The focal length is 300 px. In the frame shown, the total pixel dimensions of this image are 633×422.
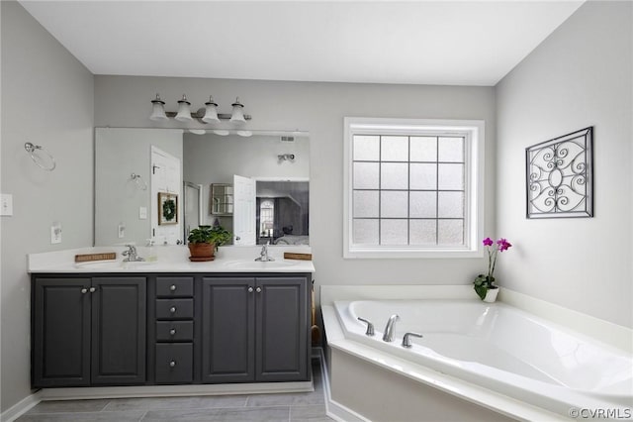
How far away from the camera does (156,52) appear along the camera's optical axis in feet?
7.51

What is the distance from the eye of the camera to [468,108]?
109 inches

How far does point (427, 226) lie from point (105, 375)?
2.80m

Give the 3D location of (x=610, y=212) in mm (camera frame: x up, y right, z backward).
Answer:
(-8, 1649, -1707)

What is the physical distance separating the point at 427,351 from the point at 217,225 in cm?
188

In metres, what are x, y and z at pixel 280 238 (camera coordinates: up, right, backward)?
(-0.24, -0.32, -2.69)

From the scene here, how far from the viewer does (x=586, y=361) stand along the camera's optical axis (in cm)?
171

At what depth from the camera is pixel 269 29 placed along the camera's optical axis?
2.04m

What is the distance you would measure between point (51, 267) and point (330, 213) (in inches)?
80.9

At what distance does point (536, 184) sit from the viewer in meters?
2.26

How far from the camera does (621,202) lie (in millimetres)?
1645

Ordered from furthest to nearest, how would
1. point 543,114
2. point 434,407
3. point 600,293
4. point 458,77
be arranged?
point 458,77 → point 543,114 → point 600,293 → point 434,407

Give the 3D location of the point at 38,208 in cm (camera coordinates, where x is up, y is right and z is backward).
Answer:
(2, -183, -200)

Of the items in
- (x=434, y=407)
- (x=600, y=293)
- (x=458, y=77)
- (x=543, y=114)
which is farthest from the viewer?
(x=458, y=77)

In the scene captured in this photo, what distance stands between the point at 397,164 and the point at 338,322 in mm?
1534

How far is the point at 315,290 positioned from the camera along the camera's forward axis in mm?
2678

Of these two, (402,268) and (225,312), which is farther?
(402,268)

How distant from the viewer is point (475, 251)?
9.05 ft

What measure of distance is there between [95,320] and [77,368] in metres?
0.33

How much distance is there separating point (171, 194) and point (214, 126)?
0.70 meters

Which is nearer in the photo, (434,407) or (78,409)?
(434,407)

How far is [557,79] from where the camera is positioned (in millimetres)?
2076

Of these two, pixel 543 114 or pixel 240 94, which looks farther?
pixel 240 94
